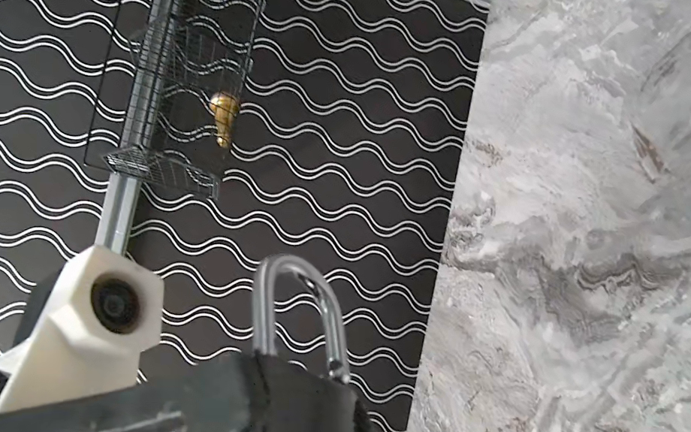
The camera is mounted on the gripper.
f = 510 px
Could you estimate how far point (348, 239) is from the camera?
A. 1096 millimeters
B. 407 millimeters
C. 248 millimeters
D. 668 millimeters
D
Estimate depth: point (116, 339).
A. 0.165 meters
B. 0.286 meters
A
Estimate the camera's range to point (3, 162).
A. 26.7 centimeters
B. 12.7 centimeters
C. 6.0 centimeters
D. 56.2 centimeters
D
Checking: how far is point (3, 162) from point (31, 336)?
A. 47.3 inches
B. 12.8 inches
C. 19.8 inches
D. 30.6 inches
C
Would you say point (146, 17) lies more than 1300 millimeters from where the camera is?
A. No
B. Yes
A
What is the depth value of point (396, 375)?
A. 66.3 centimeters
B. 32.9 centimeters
A
